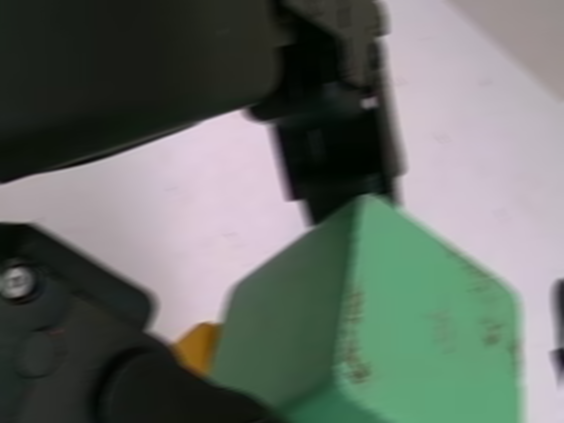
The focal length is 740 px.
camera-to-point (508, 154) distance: 516 mm
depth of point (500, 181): 486 mm
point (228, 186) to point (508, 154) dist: 249 mm
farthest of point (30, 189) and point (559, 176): point (559, 176)
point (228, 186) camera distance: 342 mm
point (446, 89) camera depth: 517 mm
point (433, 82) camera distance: 511 mm
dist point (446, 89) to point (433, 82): 12 mm
